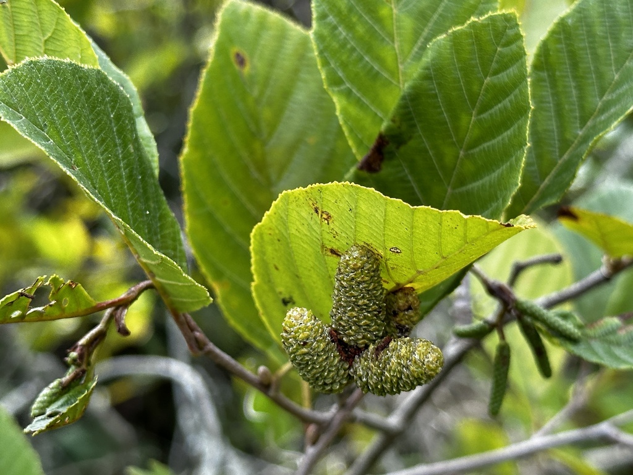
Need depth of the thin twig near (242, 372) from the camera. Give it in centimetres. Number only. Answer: 17.9
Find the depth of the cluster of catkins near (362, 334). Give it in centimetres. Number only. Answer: 15.9
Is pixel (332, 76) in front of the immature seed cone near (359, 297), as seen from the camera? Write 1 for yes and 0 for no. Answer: 0
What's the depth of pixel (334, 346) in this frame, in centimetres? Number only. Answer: 16.0
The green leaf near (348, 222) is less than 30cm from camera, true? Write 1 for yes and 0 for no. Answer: 1
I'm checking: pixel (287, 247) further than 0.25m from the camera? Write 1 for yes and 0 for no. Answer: 0
